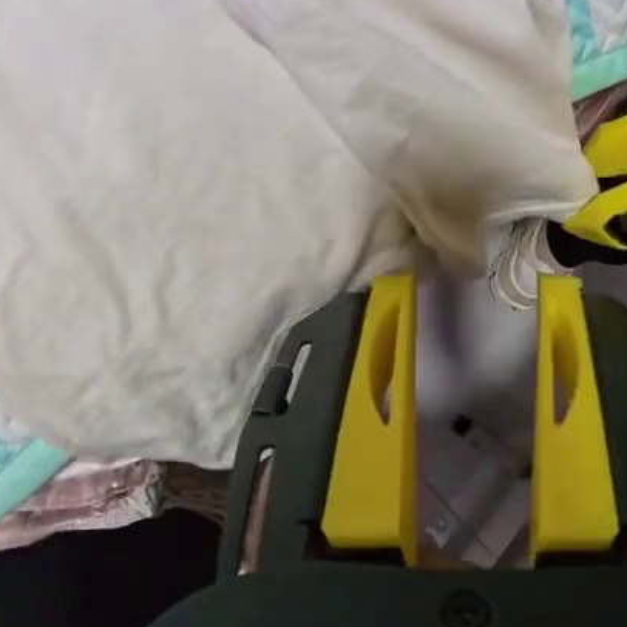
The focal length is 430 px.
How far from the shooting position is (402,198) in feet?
0.587

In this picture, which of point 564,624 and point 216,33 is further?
point 216,33

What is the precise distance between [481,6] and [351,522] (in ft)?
0.652

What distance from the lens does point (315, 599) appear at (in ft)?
0.179

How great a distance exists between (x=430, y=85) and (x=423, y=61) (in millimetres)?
11

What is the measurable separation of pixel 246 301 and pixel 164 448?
90 mm

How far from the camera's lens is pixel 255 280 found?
0.183 meters

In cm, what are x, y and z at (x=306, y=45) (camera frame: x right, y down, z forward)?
(-0.9, -9.8, 14.7)

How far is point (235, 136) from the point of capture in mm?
155

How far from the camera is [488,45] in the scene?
15.8 cm

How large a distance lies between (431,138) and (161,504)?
67.2cm

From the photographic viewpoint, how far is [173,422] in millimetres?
204

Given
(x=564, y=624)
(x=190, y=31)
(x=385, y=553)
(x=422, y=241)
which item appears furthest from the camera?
(x=422, y=241)

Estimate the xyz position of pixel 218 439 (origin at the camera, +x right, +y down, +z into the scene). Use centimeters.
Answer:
(-5.2, 6.4, 22.7)

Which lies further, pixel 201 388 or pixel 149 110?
pixel 201 388

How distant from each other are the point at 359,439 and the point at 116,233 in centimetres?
12.3

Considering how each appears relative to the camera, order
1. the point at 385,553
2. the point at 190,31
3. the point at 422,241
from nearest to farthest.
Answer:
the point at 385,553
the point at 190,31
the point at 422,241

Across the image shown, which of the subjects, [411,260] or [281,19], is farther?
[411,260]

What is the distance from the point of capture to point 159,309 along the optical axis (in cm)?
17.5

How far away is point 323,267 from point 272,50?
9.0cm

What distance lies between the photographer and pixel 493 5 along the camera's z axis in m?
0.153

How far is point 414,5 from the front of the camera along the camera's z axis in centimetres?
14.8

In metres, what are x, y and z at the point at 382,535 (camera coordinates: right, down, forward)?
(0.009, 0.036, 0.066)
